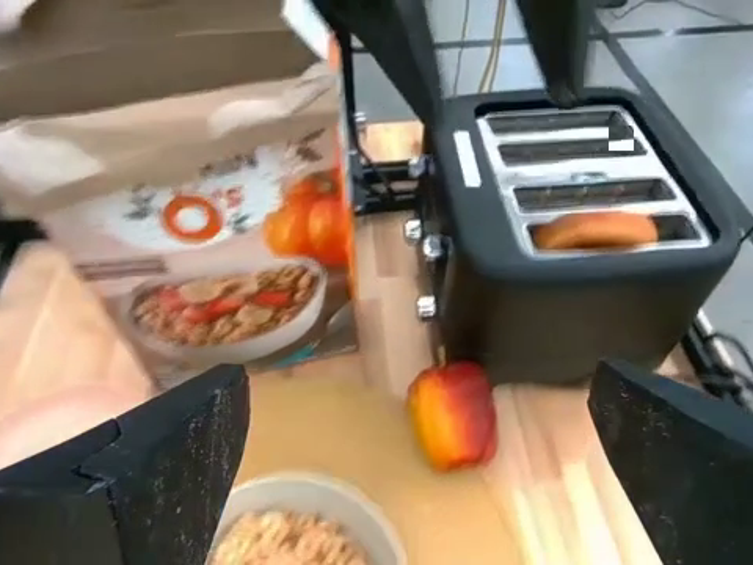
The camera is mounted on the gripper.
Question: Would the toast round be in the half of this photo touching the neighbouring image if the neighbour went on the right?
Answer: Yes

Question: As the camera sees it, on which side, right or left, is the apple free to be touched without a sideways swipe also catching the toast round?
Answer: Left

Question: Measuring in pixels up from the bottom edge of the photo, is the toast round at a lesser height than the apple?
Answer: No

